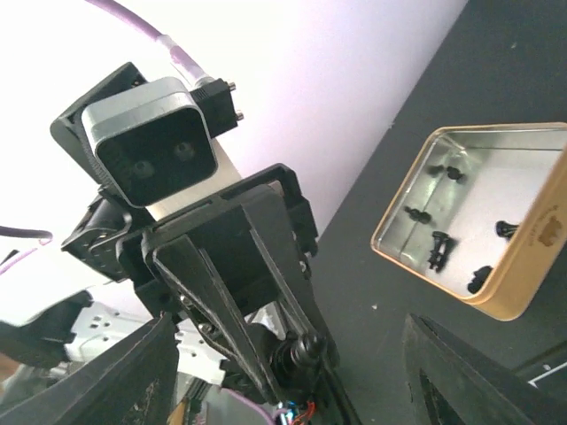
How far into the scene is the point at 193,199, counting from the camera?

Approx. 7.7 inches

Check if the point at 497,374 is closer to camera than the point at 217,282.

Yes

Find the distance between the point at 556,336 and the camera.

Approx. 11.1 inches

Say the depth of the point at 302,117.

Approx. 27.9 inches

